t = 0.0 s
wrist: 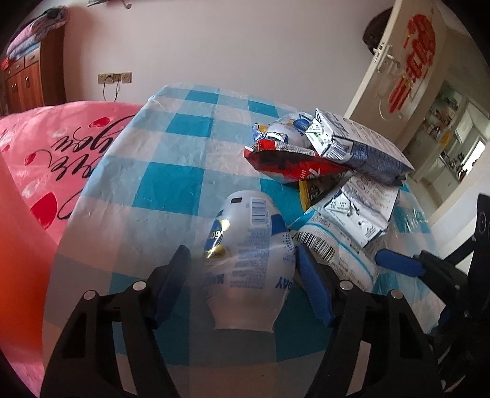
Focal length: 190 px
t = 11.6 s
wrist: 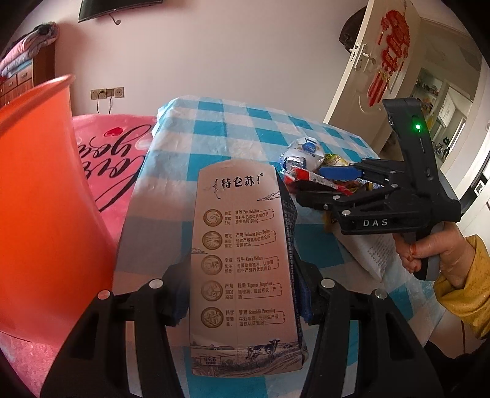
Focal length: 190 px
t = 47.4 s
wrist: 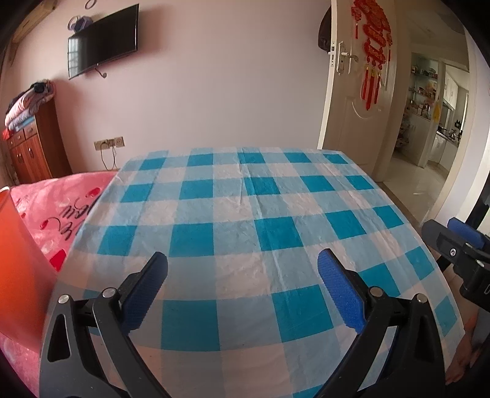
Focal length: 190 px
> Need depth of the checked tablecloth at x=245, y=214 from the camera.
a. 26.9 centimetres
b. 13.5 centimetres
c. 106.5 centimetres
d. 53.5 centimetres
a
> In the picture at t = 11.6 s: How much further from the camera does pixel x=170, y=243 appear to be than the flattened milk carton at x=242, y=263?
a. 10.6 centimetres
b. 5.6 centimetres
b
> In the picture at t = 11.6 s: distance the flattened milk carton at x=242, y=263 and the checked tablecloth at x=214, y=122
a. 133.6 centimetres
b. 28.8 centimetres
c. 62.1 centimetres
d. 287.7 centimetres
b
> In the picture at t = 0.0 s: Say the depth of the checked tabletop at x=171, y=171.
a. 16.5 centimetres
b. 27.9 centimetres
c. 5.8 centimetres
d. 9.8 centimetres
a
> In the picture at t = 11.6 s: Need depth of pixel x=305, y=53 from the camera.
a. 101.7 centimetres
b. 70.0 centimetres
a
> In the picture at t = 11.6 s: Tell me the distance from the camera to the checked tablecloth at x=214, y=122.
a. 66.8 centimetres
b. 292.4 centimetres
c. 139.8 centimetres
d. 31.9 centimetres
d
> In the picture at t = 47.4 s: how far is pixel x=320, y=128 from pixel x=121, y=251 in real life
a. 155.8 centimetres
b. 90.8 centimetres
a
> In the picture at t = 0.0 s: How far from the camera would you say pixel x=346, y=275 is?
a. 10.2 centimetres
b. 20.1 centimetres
a
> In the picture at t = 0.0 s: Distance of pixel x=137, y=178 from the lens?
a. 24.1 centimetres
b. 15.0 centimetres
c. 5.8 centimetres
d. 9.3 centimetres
b
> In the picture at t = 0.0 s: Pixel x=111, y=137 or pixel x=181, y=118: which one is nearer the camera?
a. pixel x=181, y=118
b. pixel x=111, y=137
a
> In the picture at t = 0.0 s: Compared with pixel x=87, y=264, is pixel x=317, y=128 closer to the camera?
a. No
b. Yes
a
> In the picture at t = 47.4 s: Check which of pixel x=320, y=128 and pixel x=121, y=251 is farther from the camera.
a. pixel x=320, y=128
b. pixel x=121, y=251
a
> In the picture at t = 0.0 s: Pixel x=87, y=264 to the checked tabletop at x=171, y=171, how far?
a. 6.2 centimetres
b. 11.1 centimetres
b
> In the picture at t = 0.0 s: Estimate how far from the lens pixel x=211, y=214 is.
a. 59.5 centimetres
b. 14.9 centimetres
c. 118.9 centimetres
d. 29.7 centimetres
b
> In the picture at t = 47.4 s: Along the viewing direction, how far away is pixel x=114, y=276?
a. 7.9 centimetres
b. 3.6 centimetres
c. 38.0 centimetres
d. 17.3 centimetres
d
